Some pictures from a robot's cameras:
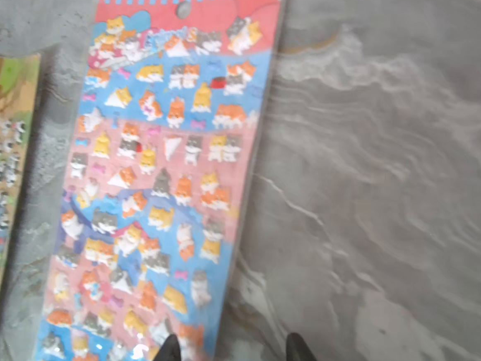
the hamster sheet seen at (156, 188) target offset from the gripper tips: left 36 mm, then up 34 mm, then forward 49 mm
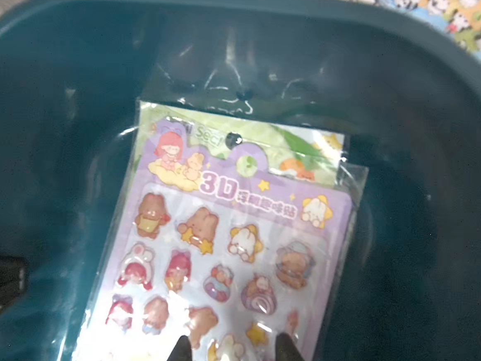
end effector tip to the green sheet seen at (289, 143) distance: 78 mm
